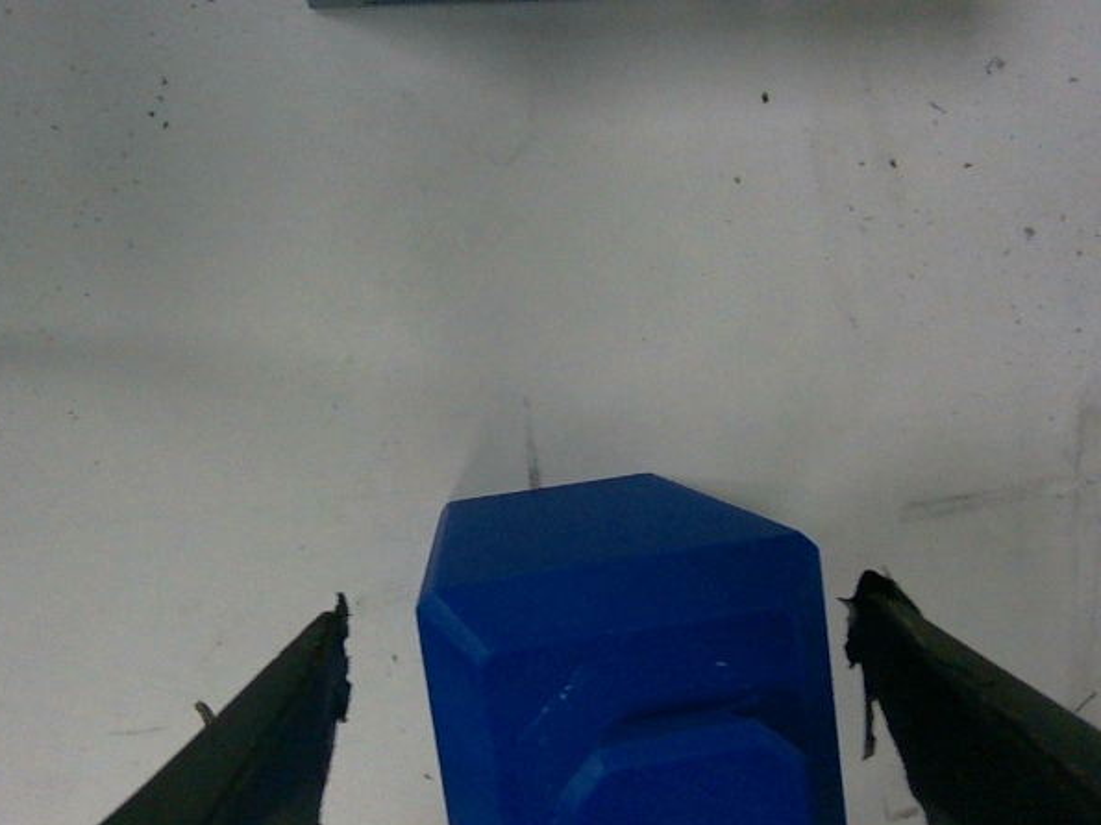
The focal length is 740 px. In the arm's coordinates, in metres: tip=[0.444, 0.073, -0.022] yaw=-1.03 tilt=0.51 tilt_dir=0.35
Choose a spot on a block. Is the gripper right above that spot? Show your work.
Block: at (630, 687)
Spot straight below the gripper: (567, 618)
Error right in the image ≈ 0.001 m
Error up in the image ≈ 0.001 m
Image right, in the arm's axes = (cos(yaw), sin(yaw)) = (cos(-1.03), sin(-1.03)) = (0.515, -0.857)
Image up, in the arm's axes = (-sin(yaw), cos(yaw)) = (0.857, 0.515)
Move = error right · image right + error up · image up = 0.001 · (0.515, -0.857) + 0.001 · (0.857, 0.515) = (0.001, 0.000) m
Goal = tip + move = (0.444, 0.073) + (0.001, 0.000) = (0.445, 0.073) m
Length of the move = √(0.001² + 0.000²) = 0.001 m
Lined up (within 0.02 m)? 0.001 < 0.02, so yes
